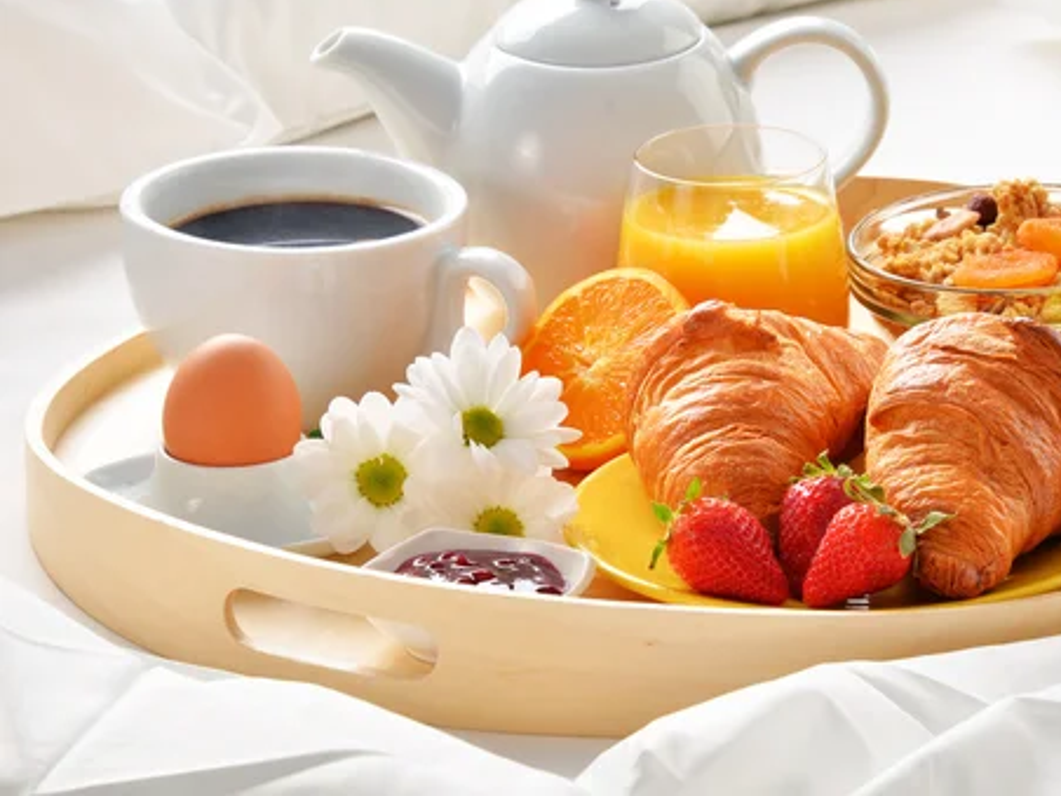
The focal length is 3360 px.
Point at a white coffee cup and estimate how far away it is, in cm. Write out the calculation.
Pixel: (313, 287)
Endpoints: (125, 245), (534, 297)
Span in pixels = √((534 - 125)² + (297 - 245)²) = 412 px
True span ≈ 14.1 cm
Depth = focal length × true span / span in pixels = 3360 × 14.1 / 412 = 115.0 cm
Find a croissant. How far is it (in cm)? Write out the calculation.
Pixel: (987, 442)
Endpoints: (972, 595), (1001, 318)
Span in pixels = √((1001 - 972)² + (595 - 318)²) = 279 px
True span ≈ 8.8 cm
Depth = focal length × true span / span in pixels = 3360 × 8.8 / 279 = 106.0 cm
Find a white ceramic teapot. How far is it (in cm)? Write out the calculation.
Pixel: (576, 104)
Endpoints: (388, 132), (872, 62)
Span in pixels = √((872 - 388)² + (132 - 62)²) = 489 px
True span ≈ 18.2 cm
Depth = focal length × true span / span in pixels = 3360 × 18.2 / 489 = 125.1 cm
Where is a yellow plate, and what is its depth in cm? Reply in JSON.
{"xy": [637, 536], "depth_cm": 107.7}
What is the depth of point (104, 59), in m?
1.456
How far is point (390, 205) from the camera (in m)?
1.197
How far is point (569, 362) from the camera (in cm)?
116.9
